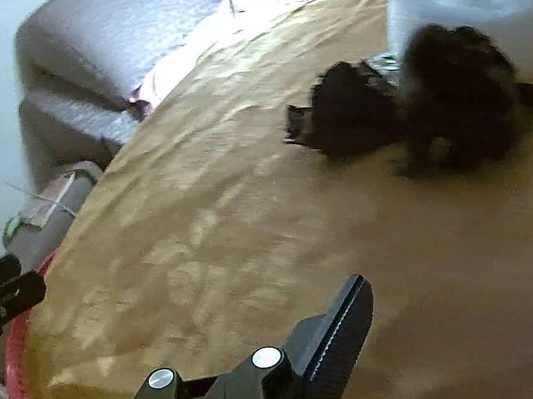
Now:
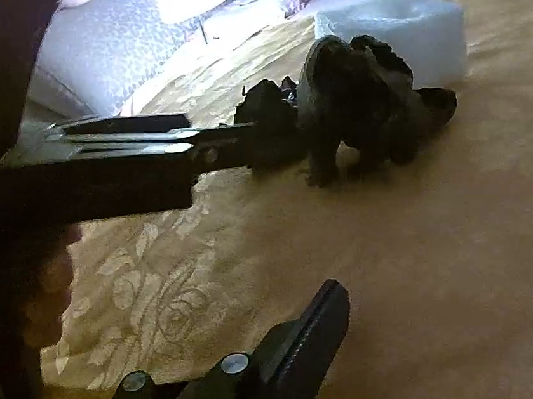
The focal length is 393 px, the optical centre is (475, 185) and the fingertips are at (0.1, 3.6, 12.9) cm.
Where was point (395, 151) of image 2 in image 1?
[491, 147]
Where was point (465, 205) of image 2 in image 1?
out of view
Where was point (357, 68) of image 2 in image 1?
[465, 62]
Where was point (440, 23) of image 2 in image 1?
[529, 18]
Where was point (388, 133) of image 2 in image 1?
[489, 129]
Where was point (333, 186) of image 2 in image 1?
[423, 179]
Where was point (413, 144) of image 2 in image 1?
[513, 141]
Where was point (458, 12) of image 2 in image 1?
out of view
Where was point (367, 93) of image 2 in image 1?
[471, 87]
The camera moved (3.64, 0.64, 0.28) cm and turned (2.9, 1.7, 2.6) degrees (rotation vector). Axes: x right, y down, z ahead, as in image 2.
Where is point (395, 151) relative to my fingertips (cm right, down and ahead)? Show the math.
Same point in image 1: (491, 147)
Lens distortion: small
Corrected for the turn = (491, 147) rotated by (-2.9, -1.7, -2.6) degrees = (478, 167)
Disparity in x = 478 - 395 = 83 px
Pixels from centre = 478 - 475 = 3 px
Depth = (focal length * move right - pixels from centre * move ahead) / disparity = (393 * 3.64 - 3 * 0.28) / 83 = (1430.52 - 0.84) / 83 = 1429.68 / 83 = 17.2 cm
Right of the camera = (x - centre x) * depth / focal length = (395 - 475) * 17.2 / 393 = -3.5 cm
Down from the camera = (y - centre y) * depth / focal length = (151 - 185) * 17.2 / 393 = -1.5 cm
Offset = (right, down, depth) - fingertips = (-3.5, -1.5, 17.2) - (0.1, 3.6, 12.9) = (-3.6, -5.1, 4.3) cm
Is that point where the fingertips would close? no
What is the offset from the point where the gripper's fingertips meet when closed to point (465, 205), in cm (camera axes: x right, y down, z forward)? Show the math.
Same point in image 1: out of view, so can't triangulate
Depth ≈ 15.4 cm
Right of the camera = (x - centre x) * depth / focal length = (465 - 475) * 15.4 / 393 = -0.4 cm
Down from the camera = (y - centre y) * depth / focal length = (205 - 185) * 15.4 / 393 = 0.8 cm
Offset = (right, down, depth) - fingertips = (-0.4, 0.8, 15.4) - (0.1, 3.6, 12.9) = (-0.5, -2.8, 2.5) cm
Is that point where the fingertips would close? no
